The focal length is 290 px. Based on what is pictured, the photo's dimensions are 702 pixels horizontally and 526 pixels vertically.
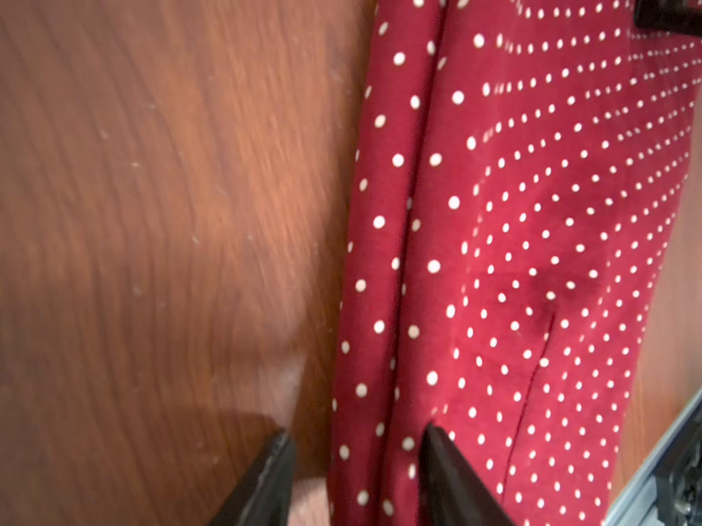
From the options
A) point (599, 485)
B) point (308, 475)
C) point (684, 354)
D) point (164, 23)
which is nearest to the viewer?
point (164, 23)

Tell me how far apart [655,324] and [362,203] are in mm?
275

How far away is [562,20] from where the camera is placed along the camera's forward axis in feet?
0.394

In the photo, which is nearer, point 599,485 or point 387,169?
point 387,169

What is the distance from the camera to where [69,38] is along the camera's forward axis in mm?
70

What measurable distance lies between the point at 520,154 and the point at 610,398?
0.134 m

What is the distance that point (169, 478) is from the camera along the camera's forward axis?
0.082 metres

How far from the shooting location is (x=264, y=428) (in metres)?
0.093

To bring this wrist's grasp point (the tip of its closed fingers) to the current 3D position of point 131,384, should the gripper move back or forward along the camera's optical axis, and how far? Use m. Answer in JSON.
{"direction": "back", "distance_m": 0.017}

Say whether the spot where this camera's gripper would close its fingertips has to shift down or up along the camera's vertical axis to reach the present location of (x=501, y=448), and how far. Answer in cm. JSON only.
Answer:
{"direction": "down", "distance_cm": 2.1}

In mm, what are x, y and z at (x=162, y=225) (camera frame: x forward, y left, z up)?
(79, 49, 9)

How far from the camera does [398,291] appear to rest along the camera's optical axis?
8.8 centimetres

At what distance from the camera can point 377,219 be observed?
86 millimetres

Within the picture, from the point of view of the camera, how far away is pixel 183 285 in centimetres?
8.1

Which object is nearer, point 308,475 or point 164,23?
point 164,23

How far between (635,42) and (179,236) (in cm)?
22.1

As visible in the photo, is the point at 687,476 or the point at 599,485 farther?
the point at 687,476

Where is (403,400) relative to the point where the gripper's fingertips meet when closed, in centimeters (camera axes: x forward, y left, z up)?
(-1.0, -1.2, 1.4)

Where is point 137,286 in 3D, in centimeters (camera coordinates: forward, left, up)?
(7.7, 5.4, -0.6)

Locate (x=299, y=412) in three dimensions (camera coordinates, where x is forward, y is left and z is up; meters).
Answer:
(0.097, 0.017, -0.046)

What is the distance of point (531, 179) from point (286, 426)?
131mm

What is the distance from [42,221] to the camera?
6.9cm

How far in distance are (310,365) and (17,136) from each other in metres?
0.088

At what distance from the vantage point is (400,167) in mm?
86

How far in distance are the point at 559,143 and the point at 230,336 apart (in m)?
0.152

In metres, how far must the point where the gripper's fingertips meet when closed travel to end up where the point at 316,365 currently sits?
0.025

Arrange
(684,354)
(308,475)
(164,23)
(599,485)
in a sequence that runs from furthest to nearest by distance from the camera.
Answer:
(684,354)
(599,485)
(308,475)
(164,23)
